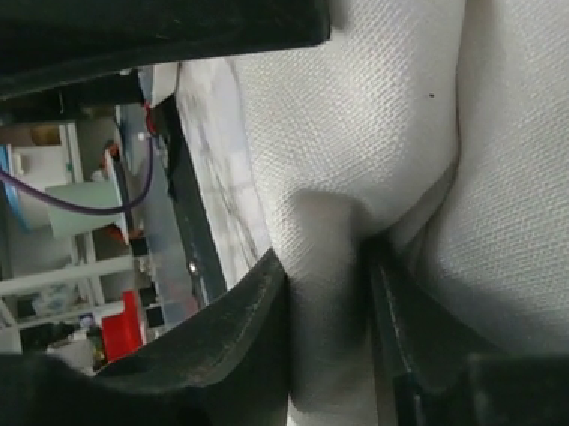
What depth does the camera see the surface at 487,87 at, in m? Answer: ~0.105 meters.
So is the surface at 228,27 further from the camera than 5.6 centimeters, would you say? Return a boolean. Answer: True
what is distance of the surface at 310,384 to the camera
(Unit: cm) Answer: ~13.2 centimeters.
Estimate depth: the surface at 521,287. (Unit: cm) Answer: ~10.7 centimeters.
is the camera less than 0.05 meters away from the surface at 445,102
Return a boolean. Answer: False
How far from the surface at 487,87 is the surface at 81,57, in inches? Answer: ~2.7 inches.
